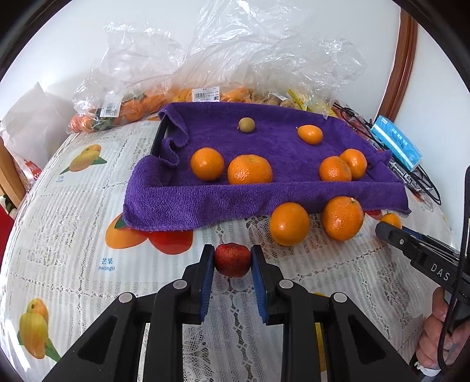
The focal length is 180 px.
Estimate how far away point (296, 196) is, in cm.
14.2
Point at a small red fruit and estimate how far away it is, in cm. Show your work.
Position in the image: (233, 259)
Endpoints: (232, 242), (232, 277)
Span in pixels = 277 - 242 = 35 px
Physical span ~ 2.2 cm
Depth = focal length * physical span / span in pixels = 180 * 2.2 / 35 = 11.3 cm
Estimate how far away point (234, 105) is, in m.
0.268
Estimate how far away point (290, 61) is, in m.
0.236
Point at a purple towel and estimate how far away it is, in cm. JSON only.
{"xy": [264, 194], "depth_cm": 13.7}
